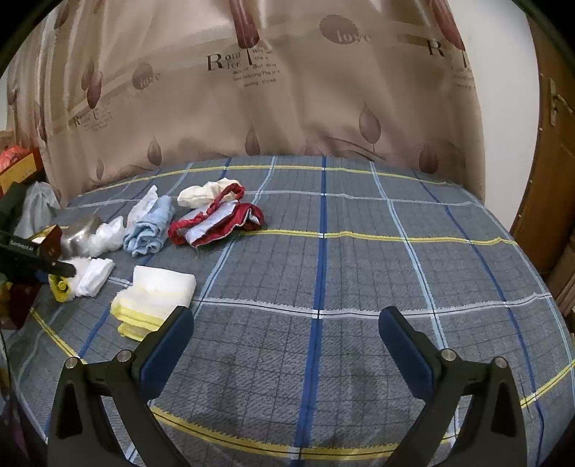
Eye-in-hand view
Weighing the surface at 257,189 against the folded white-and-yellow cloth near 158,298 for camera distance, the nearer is the folded white-and-yellow cloth near 158,298.
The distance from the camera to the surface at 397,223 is 267 mm.
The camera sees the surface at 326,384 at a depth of 118 mm.
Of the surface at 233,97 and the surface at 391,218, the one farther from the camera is the surface at 233,97.
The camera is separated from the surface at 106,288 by 195 mm.
